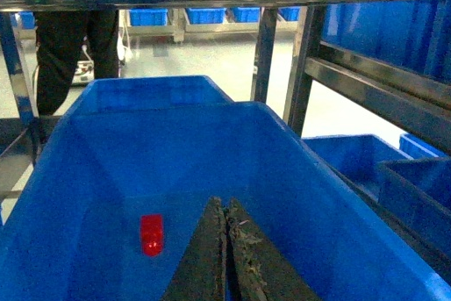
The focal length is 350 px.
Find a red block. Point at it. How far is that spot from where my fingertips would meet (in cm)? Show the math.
Where the fingertips would meet: at (222, 212), depth ≈ 10.1 cm
Red block: at (152, 234), depth ≈ 50.4 cm
Forward = object depth - fingertip depth = 50.4 - 10.1 = 40.3 cm
Right of the fingertips ≈ -6.4 cm
Down from the fingertips ≈ 12.4 cm
Straight-line distance = √(forward² + right² + down²) = √(40.3² + (-6.4)² + 12.4²) = 42.6 cm
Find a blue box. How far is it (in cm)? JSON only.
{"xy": [327, 175], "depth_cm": 37.9}
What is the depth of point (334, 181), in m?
0.369
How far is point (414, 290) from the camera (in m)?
0.248
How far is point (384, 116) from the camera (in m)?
0.680
